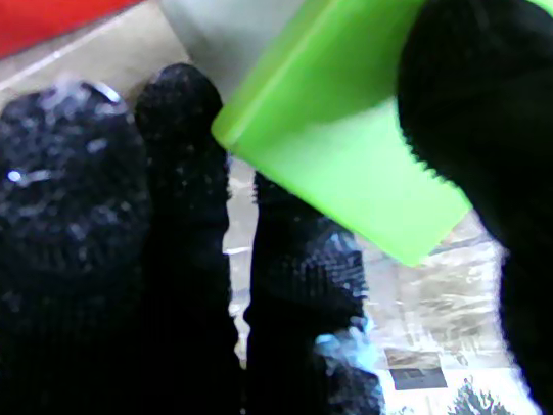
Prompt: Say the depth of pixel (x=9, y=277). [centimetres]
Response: Approximately 8 cm.

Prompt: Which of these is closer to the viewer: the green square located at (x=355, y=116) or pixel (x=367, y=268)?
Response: The green square located at (x=355, y=116).

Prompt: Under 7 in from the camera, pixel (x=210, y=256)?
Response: Yes.

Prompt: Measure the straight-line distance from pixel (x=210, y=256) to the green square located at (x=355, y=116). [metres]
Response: Approximately 0.04 m.

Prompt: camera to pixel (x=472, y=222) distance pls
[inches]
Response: Approximately 9 in.

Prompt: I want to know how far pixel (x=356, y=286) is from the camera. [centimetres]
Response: Approximately 12 cm.

